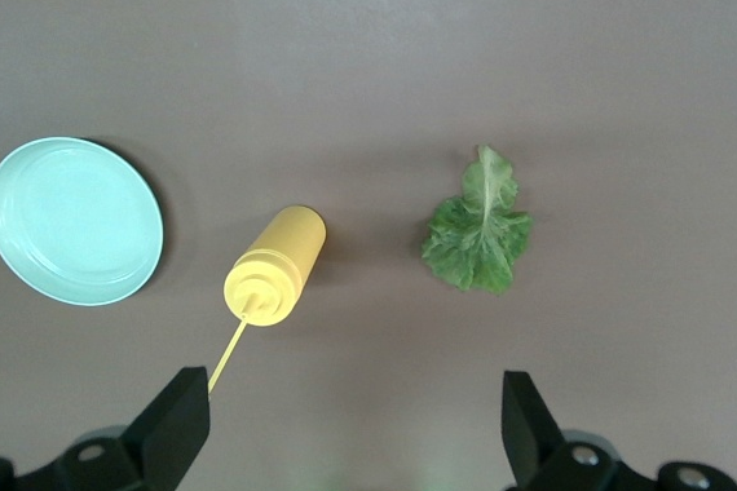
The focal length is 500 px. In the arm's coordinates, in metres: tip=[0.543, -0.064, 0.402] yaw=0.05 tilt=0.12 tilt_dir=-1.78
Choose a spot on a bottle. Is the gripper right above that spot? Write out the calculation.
Bottle: at (278, 266)
Going straight down, the gripper lands at: (391, 168)
Gap right in the picture ≈ -0.090 m
Gap up in the picture ≈ -0.054 m
Picture right, in the arm's axes = (cos(yaw), sin(yaw)) = (cos(0.05), sin(0.05)) = (0.999, 0.050)
Picture up, in the arm's axes = (-sin(yaw), cos(yaw)) = (-0.050, 0.999)
Move = gap right · picture right + gap up · picture up = -0.090 · (0.999, 0.050) + (-0.054) · (-0.050, 0.999) = (-0.087, -0.058) m
Goal = tip + move = (0.543, -0.064) + (-0.087, -0.058) = (0.456, -0.122) m
Length of the move = √((-0.087)² + (-0.058)²) = 0.105 m
Lined up (within 0.02 m)? 0.105 ≥ 0.02, so no
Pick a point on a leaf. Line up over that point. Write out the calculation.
Leaf: at (479, 231)
Going straight down, the gripper lands at: (391, 168)
Gap right in the picture ≈ 0.097 m
Gap up in the picture ≈ -0.069 m
Picture right, in the arm's axes = (cos(yaw), sin(yaw)) = (cos(0.05), sin(0.05)) = (0.999, 0.050)
Picture up, in the arm's axes = (-sin(yaw), cos(yaw)) = (-0.050, 0.999)
Move = gap right · picture right + gap up · picture up = 0.097 · (0.999, 0.050) + (-0.069) · (-0.050, 0.999) = (0.100, -0.064) m
Goal = tip + move = (0.543, -0.064) + (0.100, -0.064) = (0.643, -0.128) m
Length of the move = √(0.100² + (-0.064)²) = 0.119 m
Already lined up (within 0.02 m)? 0.119 ≥ 0.02, so no
